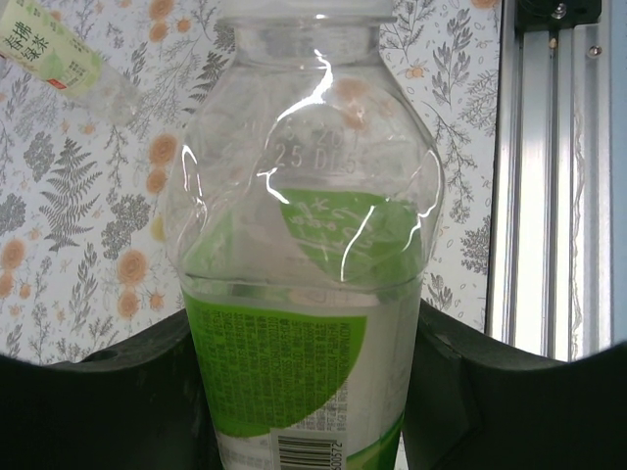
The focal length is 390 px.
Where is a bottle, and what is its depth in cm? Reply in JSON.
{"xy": [35, 41], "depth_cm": 35.8}
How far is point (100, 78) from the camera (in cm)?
42.9
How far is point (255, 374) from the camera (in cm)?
7.5
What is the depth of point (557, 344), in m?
0.312
